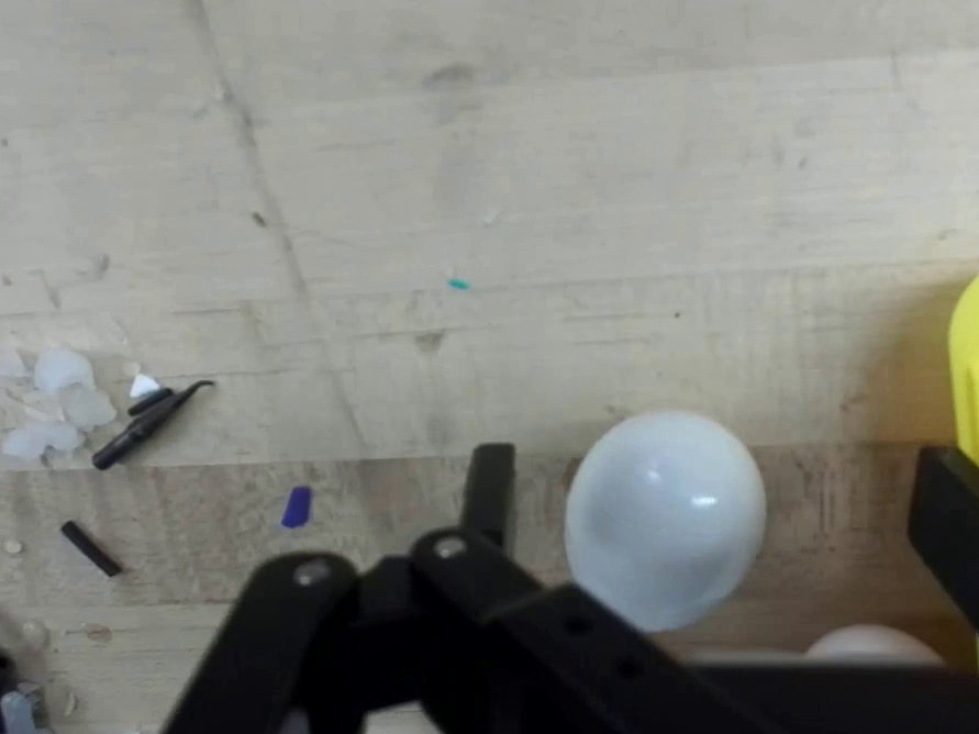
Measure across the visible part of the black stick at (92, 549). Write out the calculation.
Actual size ≈ 2.1 cm
Edge pixels: (65, 522), (117, 575)
Apparent size = √((117 − 65)² + (575 − 522)²) = 74 px
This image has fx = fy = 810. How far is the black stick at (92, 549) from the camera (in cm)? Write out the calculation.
Distance from the camera = focal length × actual size ÷ apparent size = 810 × 2.1 ÷ 74 = 23.0 cm
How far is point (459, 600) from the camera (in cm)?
10.5
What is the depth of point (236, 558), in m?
0.236
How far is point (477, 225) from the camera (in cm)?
19.5
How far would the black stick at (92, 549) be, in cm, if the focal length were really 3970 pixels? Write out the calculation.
Distance from the camera = focal length × actual size ÷ apparent size = 3970 × 2.1 ÷ 74 = 112.7 cm
